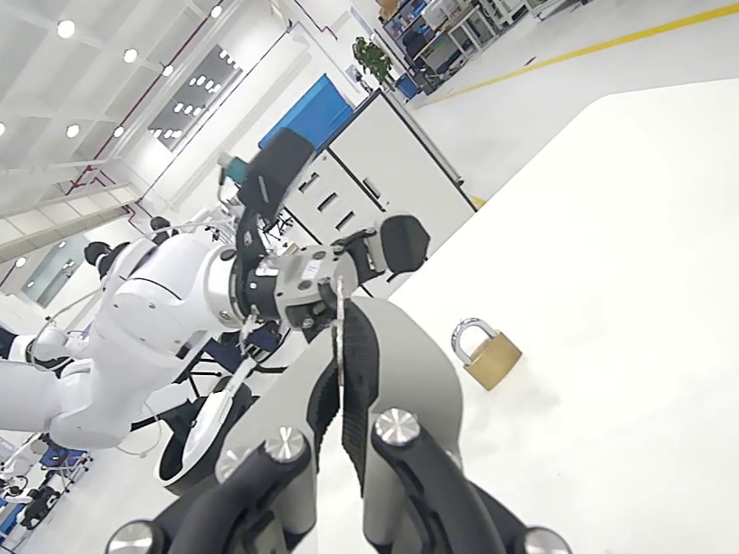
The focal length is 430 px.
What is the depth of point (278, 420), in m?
0.097
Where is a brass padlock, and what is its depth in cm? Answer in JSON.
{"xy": [496, 353], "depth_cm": 35.7}
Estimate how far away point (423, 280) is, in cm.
62.0
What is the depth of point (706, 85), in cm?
40.5
